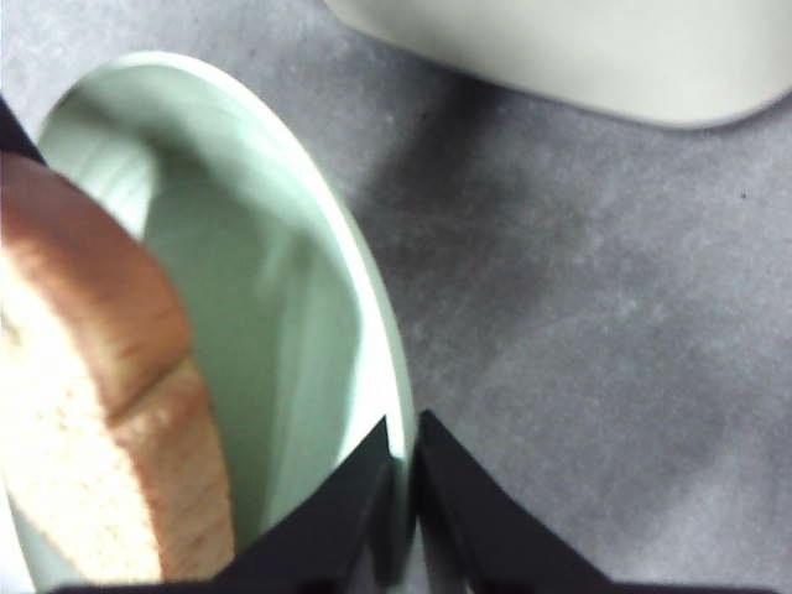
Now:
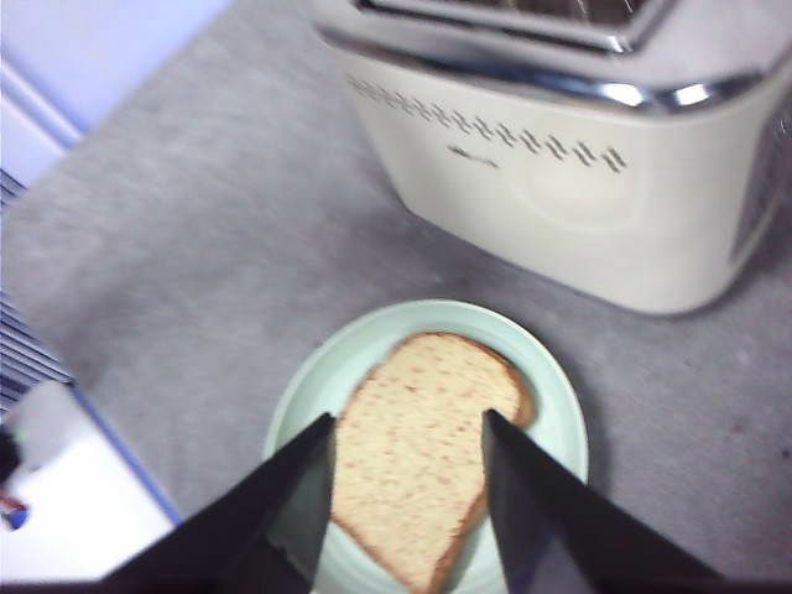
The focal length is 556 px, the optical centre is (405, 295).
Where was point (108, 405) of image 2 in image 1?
hidden
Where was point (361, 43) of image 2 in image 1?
out of view
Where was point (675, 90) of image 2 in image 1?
out of view
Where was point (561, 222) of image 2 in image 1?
out of view
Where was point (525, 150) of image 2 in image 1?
out of view
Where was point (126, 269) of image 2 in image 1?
hidden
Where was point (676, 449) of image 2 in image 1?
[723, 325]
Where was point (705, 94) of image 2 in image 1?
out of view
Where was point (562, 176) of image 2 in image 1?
out of view
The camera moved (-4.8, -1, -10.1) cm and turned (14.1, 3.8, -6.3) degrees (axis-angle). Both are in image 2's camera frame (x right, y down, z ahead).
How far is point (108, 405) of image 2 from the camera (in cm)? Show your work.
In image 1: hidden, so can't triangulate
Depth ≈ 46.2 cm
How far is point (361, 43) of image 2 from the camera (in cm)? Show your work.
In image 1: out of view, so can't triangulate
Depth ≈ 29.3 cm
